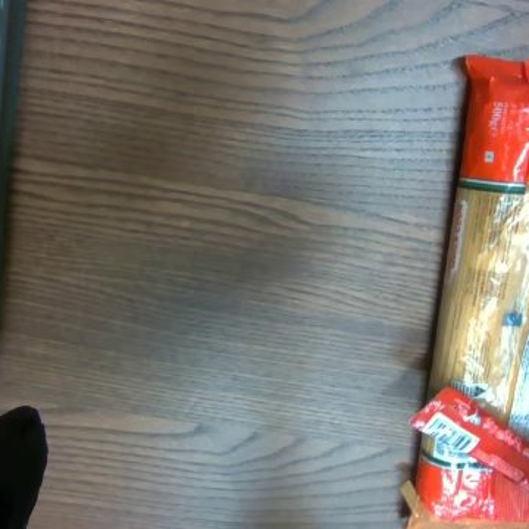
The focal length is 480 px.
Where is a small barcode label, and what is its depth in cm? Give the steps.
Pixel: (450, 434)
Edge pixels: (429, 421), (471, 449)
Apparent span = sqrt((471 - 429)^2 + (449 - 421)^2) = 50 px
True span: about 3.1 cm
Depth = focal length * true span / apparent span = 480 * 3.1 / 50 = 29.8 cm
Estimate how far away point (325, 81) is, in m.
0.27
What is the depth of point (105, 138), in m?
0.28
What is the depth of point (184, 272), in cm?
29.8
